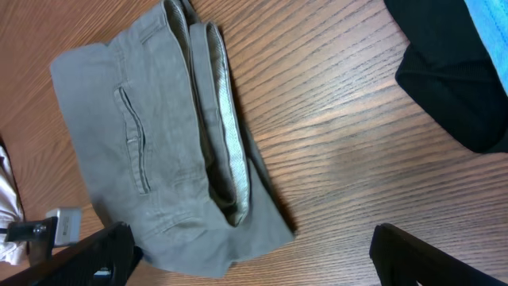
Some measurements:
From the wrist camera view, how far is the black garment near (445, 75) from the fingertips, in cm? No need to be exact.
The black garment near (445, 75) is 18 cm away.
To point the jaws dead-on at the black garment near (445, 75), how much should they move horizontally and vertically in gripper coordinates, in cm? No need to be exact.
Shift 13 cm to the right and 4 cm up.
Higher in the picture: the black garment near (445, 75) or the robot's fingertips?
The black garment near (445, 75) is higher in the picture.
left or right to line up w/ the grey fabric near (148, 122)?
For the grey fabric near (148, 122), it's left.
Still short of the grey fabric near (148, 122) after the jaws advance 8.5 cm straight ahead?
yes
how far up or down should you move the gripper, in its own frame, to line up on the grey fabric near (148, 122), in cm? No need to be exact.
The gripper's vertical error to the grey fabric near (148, 122), expressed in its own frame, is 3 cm down.
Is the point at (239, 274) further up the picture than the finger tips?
No.
